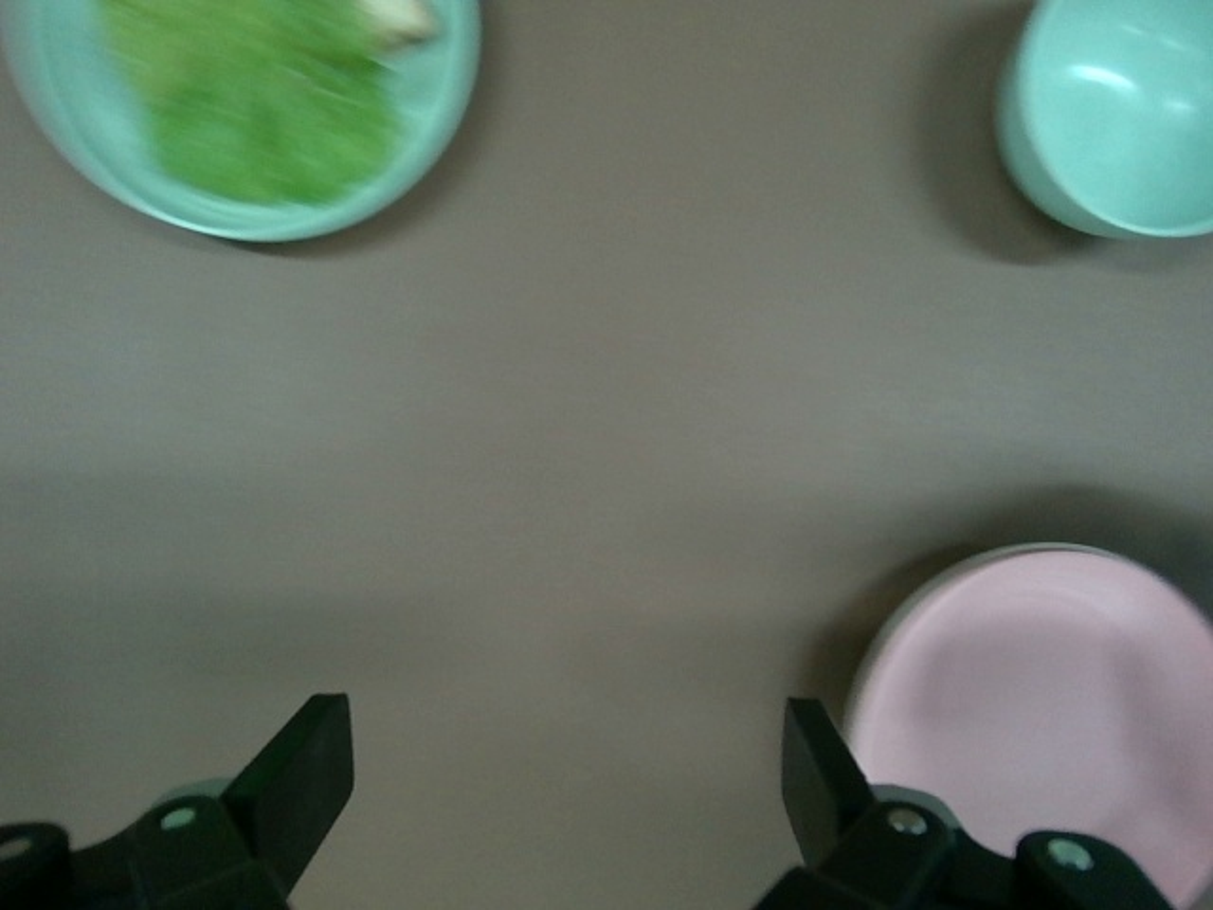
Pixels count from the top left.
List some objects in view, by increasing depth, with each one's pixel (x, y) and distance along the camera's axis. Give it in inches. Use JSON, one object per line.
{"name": "green shredded vegetable", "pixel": [249, 101], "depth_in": 12.9}
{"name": "turquoise plate", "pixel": [57, 55], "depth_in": 13.0}
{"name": "turquoise bowl", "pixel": [1105, 110], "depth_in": 14.1}
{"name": "pink plate", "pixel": [1035, 687], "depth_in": 14.2}

